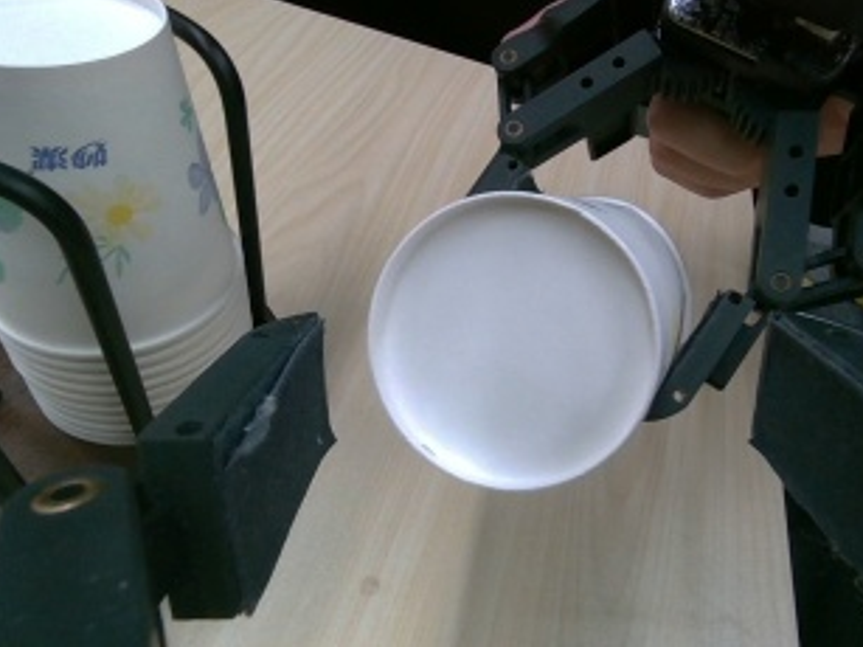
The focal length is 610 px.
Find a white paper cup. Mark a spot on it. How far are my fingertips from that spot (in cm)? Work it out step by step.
Where the fingertips would meet: pixel (536, 350), depth ≈ 11.4 cm
White paper cup: pixel (529, 302), depth ≈ 10.9 cm
Ahead = object depth − fingertip depth = 10.9 − 11.4 = -0.5 cm
Right of the fingertips ≈ -0.1 cm
Down from the fingertips ≈ -0.9 cm
Total distance = √(ahead² + right² + down²) = √((-0.5)² + (-0.1)² + (-0.9)²) = 1.0 cm
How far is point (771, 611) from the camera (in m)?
0.223
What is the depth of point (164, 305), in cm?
17.1
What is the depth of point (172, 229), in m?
0.161
